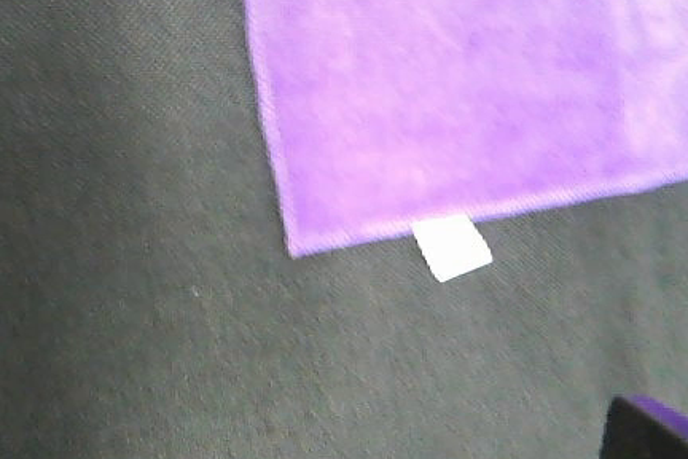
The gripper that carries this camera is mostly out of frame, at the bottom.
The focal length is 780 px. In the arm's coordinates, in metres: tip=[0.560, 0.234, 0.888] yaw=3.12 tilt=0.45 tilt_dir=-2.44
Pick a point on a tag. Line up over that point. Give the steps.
Tag: pixel (454, 249)
Where the gripper would land: (144, 330)
Gap right in the image: about 0.113 m
Gap up in the image: about 0.021 m
Image right, in the arm's axes = (cos(yaw), sin(yaw)) = (cos(3.12), sin(3.12)) = (-1.000, 0.022)
Image up, in the arm's axes = (-sin(yaw), cos(yaw)) = (-0.022, -1.000)
Move = gap right * image right + gap up * image up = 0.113 * (-1.000, 0.022) + 0.021 * (-0.022, -1.000) = (-0.113, -0.019) m
Target = tip + move = (0.560, 0.234) + (-0.113, -0.019) = (0.447, 0.215) m
Distance to move = sqrt((-0.113)^2 + (-0.019)^2) = 0.115 m
Lined up before the move (within 0.02 m)? 0.115 >= 0.02, so no
